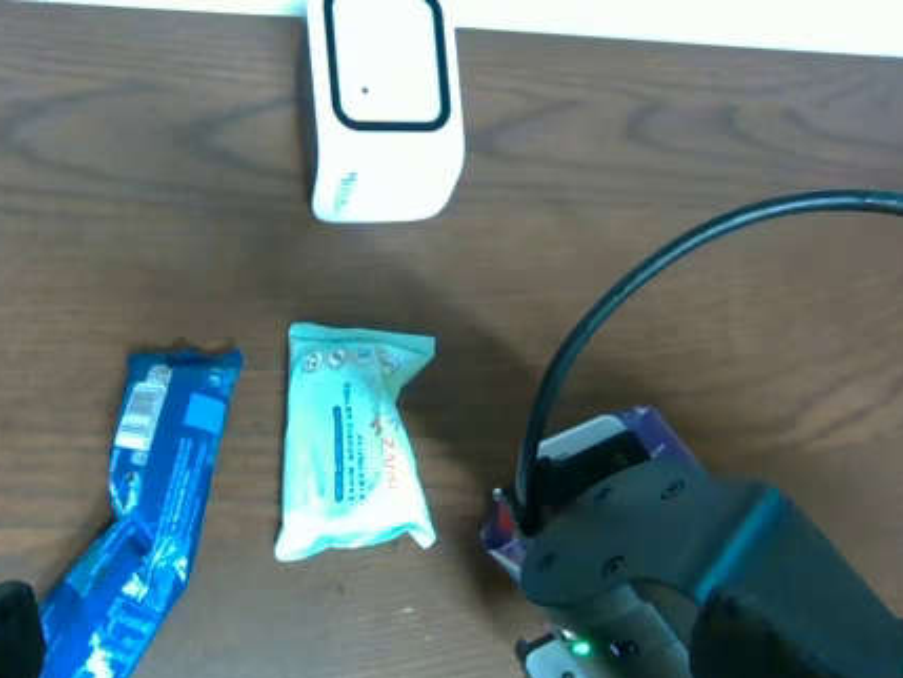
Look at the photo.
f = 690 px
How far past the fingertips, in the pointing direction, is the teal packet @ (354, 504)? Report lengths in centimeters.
20.9cm
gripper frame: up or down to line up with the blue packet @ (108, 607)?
Down
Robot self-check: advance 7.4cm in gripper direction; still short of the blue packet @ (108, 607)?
Yes
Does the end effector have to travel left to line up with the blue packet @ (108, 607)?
Yes
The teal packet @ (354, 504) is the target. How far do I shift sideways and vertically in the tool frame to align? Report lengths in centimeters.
Left by 0.4cm and down by 13.4cm
